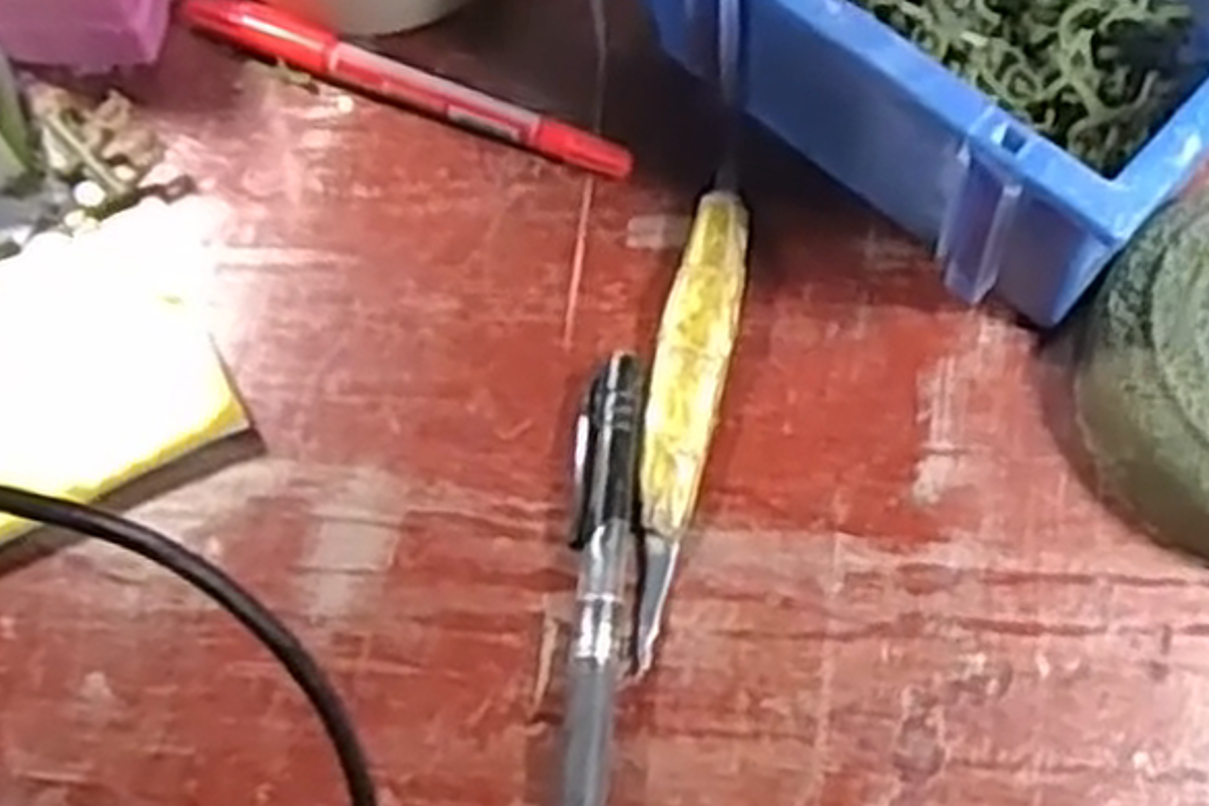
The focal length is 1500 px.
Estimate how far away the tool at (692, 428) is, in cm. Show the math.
Edges: (739, 193), (634, 663)
True span across the line of sight ≈ 12.6 cm
Apparent span = √((739 - 634)² + (663 - 193)²) = 482 px
Distance from the camera = focal length · true span / apparent span = 1500 · 12.6 / 482 = 39.2 cm
